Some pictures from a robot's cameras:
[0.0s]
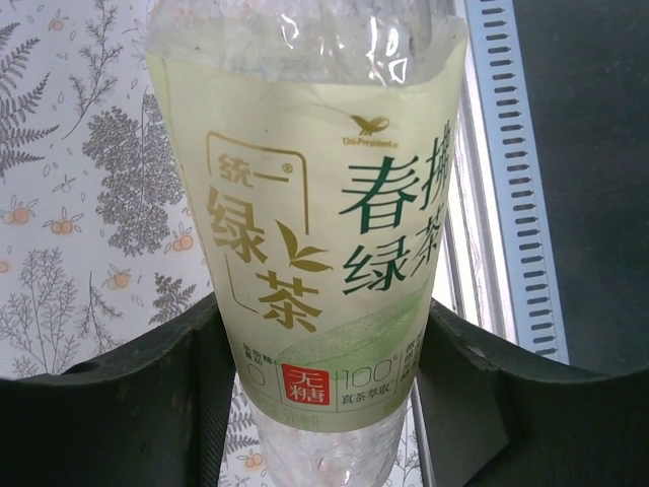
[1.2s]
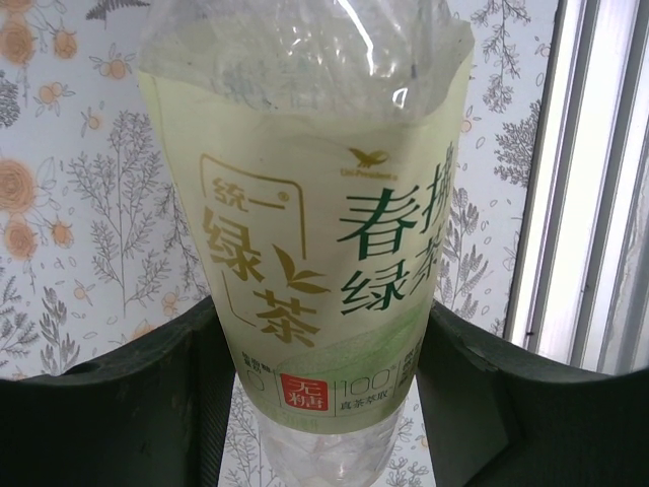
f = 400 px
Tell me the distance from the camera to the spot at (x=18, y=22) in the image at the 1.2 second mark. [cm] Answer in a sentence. The spot at (x=18, y=22) in the image at the 1.2 second mark sits about 28.8 centimetres away.
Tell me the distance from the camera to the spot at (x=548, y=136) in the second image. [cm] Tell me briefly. Somewhere near 25.0 centimetres.
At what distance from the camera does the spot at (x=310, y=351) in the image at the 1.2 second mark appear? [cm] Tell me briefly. About 9.1 centimetres from the camera.
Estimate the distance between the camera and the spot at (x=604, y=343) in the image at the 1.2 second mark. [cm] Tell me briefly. It's about 26.4 centimetres away.
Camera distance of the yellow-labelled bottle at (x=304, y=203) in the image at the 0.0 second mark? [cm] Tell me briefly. 6.6 centimetres from the camera.
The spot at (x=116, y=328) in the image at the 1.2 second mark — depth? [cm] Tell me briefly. About 31.3 centimetres.
